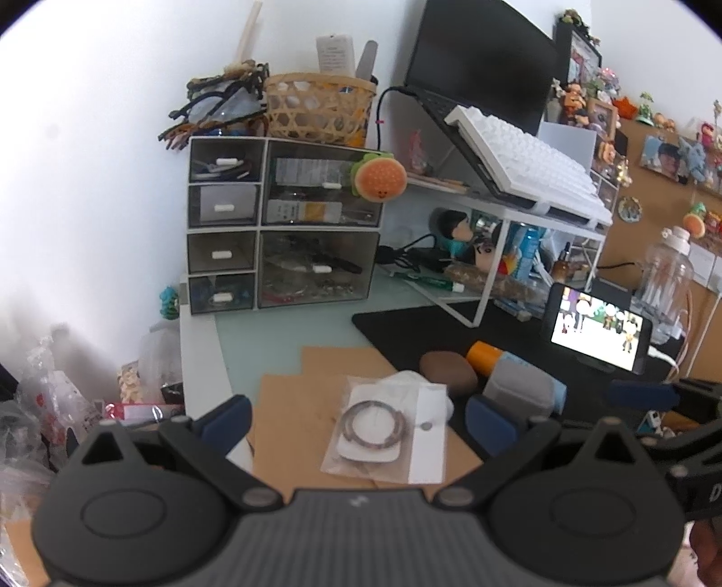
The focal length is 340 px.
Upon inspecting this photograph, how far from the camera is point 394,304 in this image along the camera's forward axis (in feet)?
1.40

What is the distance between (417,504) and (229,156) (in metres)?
0.32

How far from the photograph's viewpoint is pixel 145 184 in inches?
14.08

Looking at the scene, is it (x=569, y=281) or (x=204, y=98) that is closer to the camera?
(x=204, y=98)

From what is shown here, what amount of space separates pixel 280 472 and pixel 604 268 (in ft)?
3.09

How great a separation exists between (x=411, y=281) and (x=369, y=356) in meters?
0.22

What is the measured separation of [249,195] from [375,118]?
0.23m

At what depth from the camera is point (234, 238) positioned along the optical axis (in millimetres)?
314

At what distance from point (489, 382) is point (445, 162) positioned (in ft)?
1.24

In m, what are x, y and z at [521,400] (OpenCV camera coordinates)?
(0.117, 0.059, 0.215)

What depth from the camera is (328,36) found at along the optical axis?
0.957 ft

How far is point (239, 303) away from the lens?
34.7 centimetres

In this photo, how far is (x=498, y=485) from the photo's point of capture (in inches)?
2.45

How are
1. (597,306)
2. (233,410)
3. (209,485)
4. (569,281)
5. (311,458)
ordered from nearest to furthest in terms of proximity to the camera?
(209,485), (233,410), (311,458), (597,306), (569,281)

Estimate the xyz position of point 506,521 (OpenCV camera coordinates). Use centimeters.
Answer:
(2.8, 3.8, 4.9)

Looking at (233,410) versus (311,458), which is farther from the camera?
(311,458)

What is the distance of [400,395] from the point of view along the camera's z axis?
232mm

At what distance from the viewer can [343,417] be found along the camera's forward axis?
8.54 inches

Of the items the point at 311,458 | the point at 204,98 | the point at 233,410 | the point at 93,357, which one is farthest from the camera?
the point at 93,357

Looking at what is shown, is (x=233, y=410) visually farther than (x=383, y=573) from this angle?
Yes

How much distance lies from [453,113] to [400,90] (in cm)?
8.7

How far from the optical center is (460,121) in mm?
339

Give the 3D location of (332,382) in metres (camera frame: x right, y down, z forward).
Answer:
(-0.021, 0.053, 0.268)
